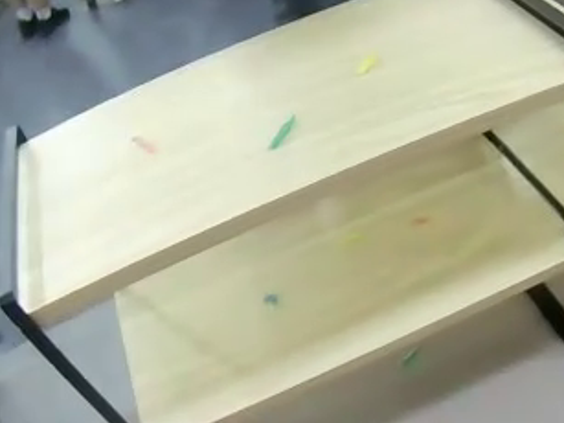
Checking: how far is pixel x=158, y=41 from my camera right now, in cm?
319.8 cm
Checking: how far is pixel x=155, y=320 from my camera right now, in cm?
58.8 cm
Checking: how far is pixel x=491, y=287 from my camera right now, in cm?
51.2 cm
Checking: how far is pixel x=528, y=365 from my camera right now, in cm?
62.4 cm
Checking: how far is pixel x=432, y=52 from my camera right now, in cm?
44.8 cm
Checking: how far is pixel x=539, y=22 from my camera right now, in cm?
44.6 cm
